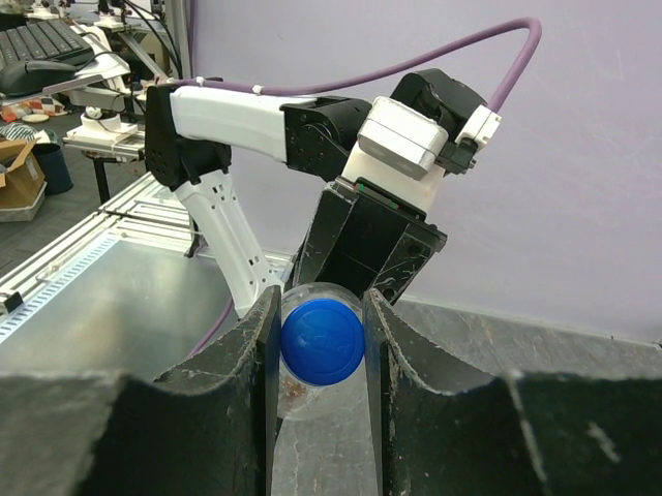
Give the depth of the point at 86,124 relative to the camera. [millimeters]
1266
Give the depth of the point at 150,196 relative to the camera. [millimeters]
1065
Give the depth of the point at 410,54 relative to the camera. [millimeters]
638
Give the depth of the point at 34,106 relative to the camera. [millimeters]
3578
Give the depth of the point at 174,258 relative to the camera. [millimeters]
857
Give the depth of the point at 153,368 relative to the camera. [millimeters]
628
